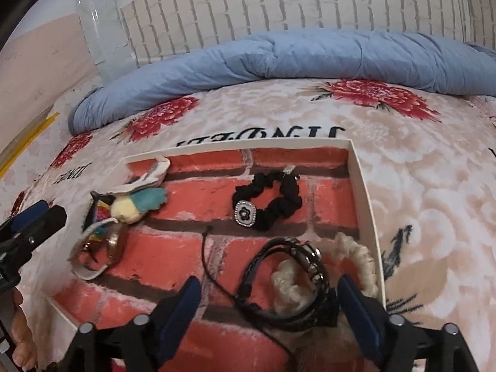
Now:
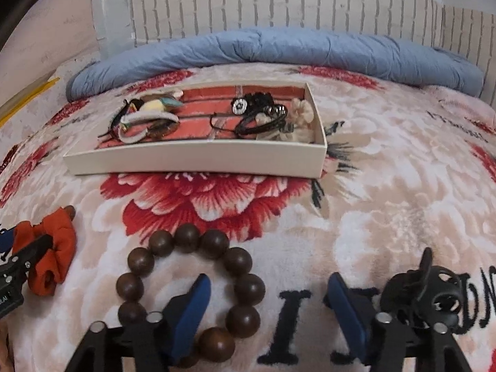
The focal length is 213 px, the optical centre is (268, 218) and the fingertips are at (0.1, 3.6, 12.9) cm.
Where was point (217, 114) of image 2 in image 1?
[213, 227]
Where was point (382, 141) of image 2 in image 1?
[462, 276]
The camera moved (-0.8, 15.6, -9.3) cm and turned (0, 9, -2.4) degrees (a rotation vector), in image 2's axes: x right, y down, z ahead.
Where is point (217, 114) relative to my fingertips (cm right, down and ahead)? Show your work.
Same point in image 1: (213, 227)
Lens distortion: too large to triangulate
Depth by eye ≈ 27.8 cm
Right of the camera ≈ -7.4 cm
Down from the camera ≈ -15.2 cm
From the fingertips = (right, down, depth) - fingertips = (-7.4, -15.2, 27.8) - (0.1, 3.6, 12.9) = (-7.5, -18.8, 14.9) cm
Would the fingertips close on that exact spot? no
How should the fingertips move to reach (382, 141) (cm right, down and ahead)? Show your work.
Same point in image 1: (462, 276)
Lens distortion: too large to triangulate
Depth by eye ≈ 23.8 cm
Right of the camera ≈ 15.1 cm
Down from the camera ≈ -10.3 cm
From the fingertips = (right, down, depth) - fingertips = (15.1, -10.3, 23.8) - (0.1, 3.6, 12.9) = (15.0, -13.9, 10.9) cm
Would the fingertips close on that exact spot? no
